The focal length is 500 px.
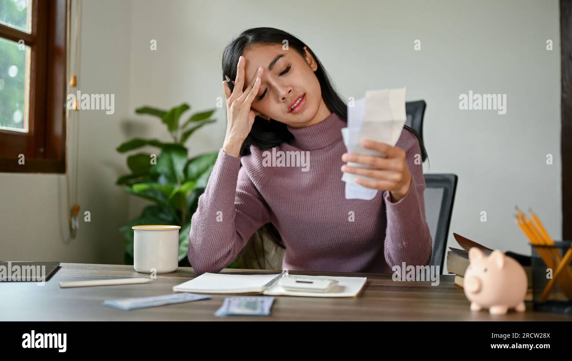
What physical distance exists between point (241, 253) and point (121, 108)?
5.76 ft

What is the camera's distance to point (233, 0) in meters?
3.02

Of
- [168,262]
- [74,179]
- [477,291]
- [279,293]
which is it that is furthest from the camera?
[74,179]

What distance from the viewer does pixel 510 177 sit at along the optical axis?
2.65 metres

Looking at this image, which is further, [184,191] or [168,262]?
[184,191]

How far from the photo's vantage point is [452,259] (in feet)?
3.17

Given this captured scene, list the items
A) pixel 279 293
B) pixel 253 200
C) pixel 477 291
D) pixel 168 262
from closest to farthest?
pixel 477 291 < pixel 279 293 < pixel 168 262 < pixel 253 200

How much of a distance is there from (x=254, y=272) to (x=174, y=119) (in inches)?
71.8

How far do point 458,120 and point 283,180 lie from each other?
169 centimetres

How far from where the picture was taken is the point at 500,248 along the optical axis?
2.70 metres

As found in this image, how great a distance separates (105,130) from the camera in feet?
9.15

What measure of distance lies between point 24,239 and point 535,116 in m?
2.56

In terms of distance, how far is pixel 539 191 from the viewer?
2.62 metres

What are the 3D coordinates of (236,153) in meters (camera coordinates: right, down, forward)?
(-0.13, -0.07, 1.28)

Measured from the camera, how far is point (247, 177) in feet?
4.62

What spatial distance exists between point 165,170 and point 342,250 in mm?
1539

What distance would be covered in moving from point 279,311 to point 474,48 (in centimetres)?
240

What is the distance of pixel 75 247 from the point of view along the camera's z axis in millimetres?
2527

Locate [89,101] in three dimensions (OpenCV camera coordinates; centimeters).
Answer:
(-103, -42, 262)

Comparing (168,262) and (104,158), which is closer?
(168,262)

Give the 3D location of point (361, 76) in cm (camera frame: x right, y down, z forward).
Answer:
(44, -60, 287)

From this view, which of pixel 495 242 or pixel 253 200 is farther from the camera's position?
pixel 495 242

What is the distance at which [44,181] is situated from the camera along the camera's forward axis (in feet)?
7.34
